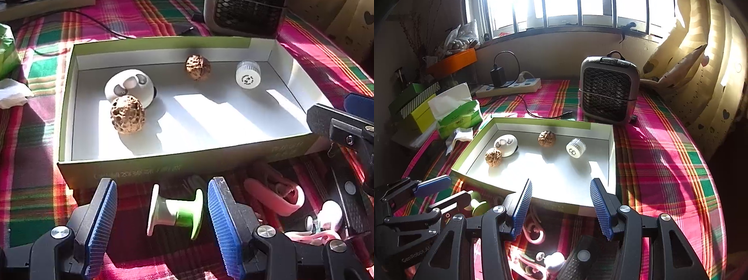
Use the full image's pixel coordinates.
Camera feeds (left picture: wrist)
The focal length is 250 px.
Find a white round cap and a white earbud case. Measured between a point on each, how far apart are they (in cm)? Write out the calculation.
White round cap: at (247, 74), depth ≈ 24.3 cm
White earbud case: at (128, 86), depth ≈ 21.6 cm
Gap in the image plane ≈ 11.9 cm
Depth gap = 24.3 − 21.6 = 2.7 cm
Total distance = √(gap in the image plane² + depth gap²) = √(11.9² + 2.7²) = 12.2 cm
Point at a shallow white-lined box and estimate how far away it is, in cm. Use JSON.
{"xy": [187, 165], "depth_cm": 16.5}
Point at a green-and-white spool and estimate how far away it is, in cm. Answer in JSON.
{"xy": [176, 211], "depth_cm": 13.9}
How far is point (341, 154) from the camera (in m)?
0.205
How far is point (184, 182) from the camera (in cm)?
17.3
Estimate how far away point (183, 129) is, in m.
0.213
